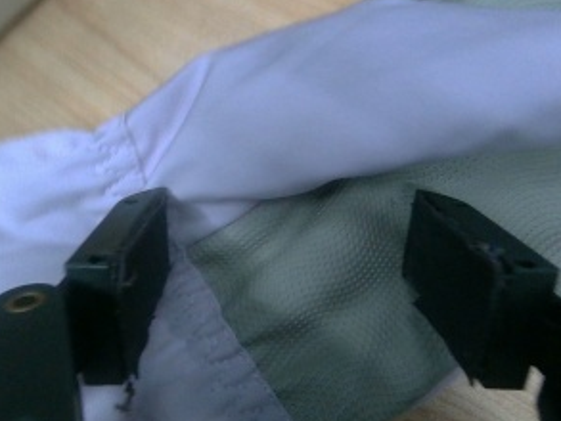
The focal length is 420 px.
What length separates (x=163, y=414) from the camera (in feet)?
0.303

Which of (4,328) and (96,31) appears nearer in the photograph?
(4,328)

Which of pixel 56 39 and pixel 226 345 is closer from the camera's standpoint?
pixel 226 345

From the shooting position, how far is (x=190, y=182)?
9.2 cm

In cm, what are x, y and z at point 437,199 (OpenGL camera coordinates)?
(3.3, 0.2, -9.0)

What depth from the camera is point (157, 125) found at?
0.099 metres

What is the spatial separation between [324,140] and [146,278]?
0.150 ft

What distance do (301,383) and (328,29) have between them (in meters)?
0.075

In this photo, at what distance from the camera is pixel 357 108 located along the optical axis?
0.282 ft

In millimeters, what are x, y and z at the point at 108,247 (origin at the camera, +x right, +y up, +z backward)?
(-29, -6, -67)

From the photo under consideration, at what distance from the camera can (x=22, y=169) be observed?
105 mm

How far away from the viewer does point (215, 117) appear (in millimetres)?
96

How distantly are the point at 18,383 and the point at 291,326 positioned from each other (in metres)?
0.059

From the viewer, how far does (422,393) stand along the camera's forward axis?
0.097 metres

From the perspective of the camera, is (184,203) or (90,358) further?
(184,203)

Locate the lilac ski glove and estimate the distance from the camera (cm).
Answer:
(378,98), 8.4 cm

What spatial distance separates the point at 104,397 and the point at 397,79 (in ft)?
0.306

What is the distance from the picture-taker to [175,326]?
0.095m
